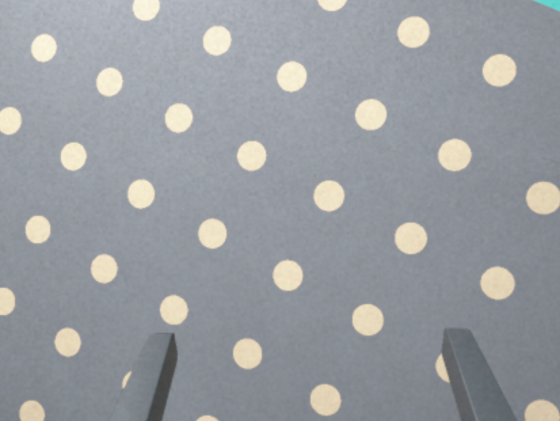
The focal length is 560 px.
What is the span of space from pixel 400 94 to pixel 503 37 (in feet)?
0.123

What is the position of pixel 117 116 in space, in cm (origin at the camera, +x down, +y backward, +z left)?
(-3.5, -21.1, 6.0)

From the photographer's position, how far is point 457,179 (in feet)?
0.604

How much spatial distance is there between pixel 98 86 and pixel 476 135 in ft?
0.452

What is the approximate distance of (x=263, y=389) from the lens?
0.644 feet

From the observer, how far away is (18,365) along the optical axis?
217 millimetres

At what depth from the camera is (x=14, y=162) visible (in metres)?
0.220

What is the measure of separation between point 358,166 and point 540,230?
6.2 centimetres

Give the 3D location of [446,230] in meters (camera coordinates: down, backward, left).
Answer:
(0.006, -0.184, -0.055)

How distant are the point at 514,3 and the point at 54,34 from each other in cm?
16.6

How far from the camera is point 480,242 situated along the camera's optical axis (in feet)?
0.597

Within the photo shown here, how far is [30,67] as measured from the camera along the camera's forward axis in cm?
21.9

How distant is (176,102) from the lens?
8.11 inches

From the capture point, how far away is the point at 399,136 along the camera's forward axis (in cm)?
18.8

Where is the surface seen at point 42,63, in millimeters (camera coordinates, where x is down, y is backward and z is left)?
(-56, -218, 91)

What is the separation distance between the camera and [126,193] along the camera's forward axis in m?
0.209
